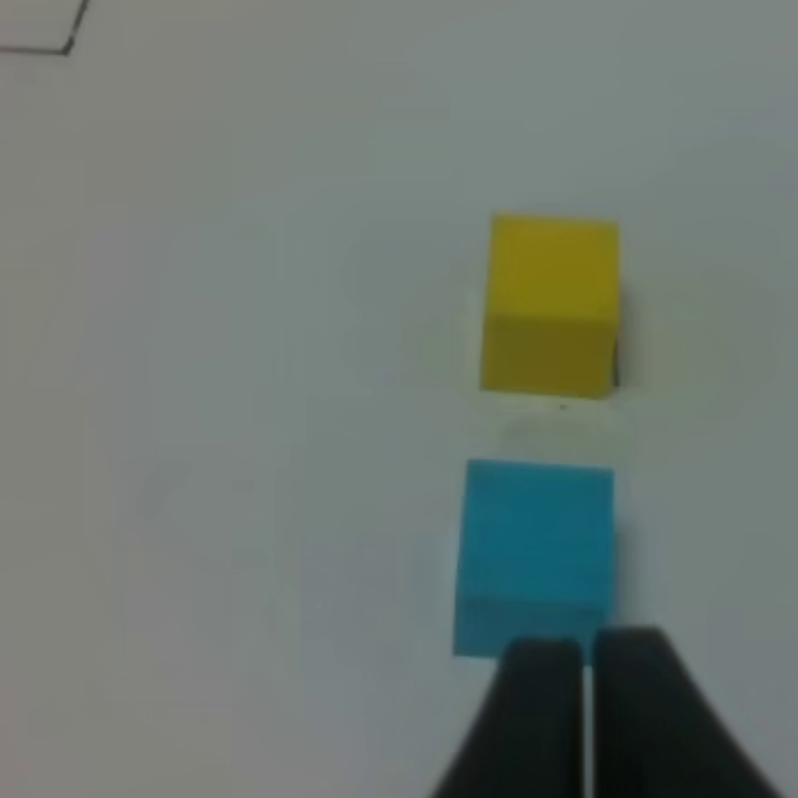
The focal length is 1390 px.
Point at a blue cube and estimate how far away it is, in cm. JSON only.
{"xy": [536, 556], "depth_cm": 35.6}
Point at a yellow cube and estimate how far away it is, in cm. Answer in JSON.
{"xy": [552, 325], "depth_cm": 40.6}
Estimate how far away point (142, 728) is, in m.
0.361
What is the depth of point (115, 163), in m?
0.483
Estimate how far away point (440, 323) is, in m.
0.450
